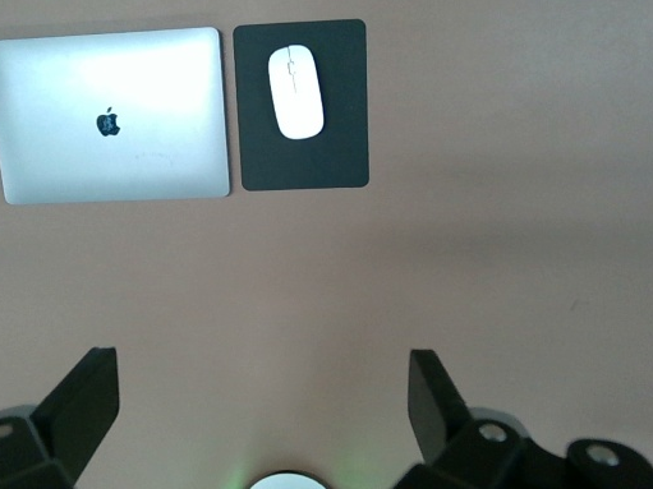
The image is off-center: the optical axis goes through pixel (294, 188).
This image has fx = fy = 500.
Q1. Tell me the x, y and z of the silver laptop as seen from the camera, in centimetres, with x right, y down, z forward.
A1. (-24.2, -8.9, 62.9)

Q2. With axes x right, y down, z forward, give the vector in centimetres that goes from the camera to the mouse.
A2. (-0.3, -14.6, 59.6)

